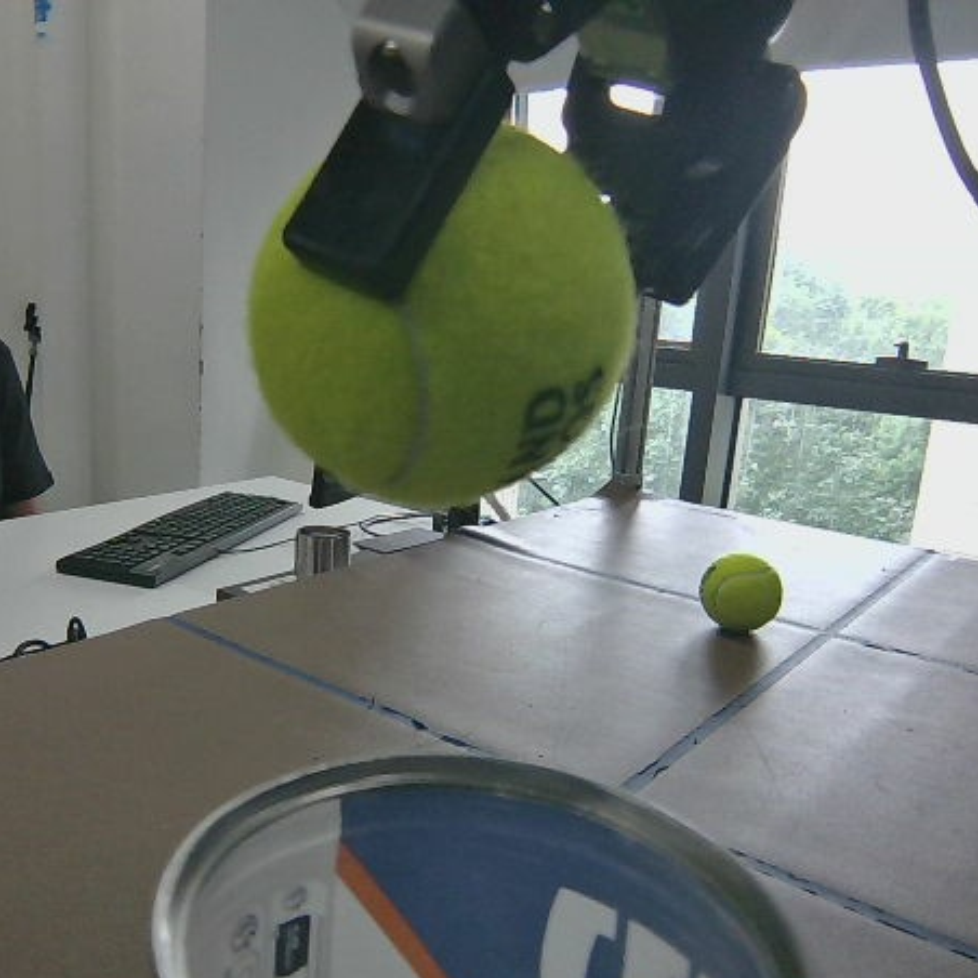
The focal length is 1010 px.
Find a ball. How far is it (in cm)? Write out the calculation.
Position in the image: (738, 589)
Edges: (741, 554), (741, 632)
Span in pixels = 632 - 554 = 78 px
True span ≈ 6.5 cm
Distance from the camera = focal length × true span / span in pixels = 1010 × 6.5 / 78 = 84.2 cm
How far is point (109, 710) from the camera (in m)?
0.646
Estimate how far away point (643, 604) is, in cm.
91.9
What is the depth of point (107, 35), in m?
2.428
